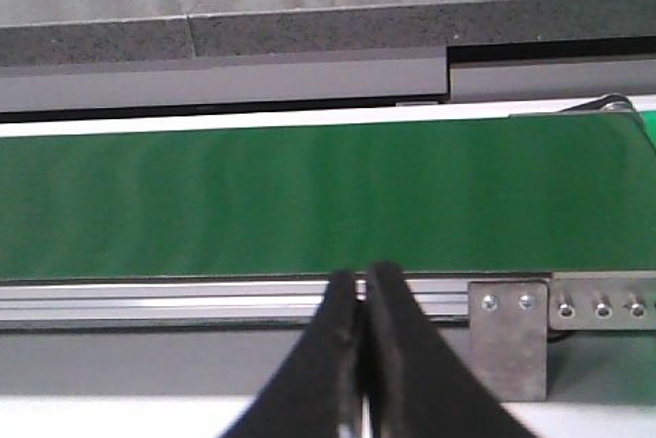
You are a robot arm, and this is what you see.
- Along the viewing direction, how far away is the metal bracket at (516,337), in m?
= 0.274
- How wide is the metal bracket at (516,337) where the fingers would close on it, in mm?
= 30
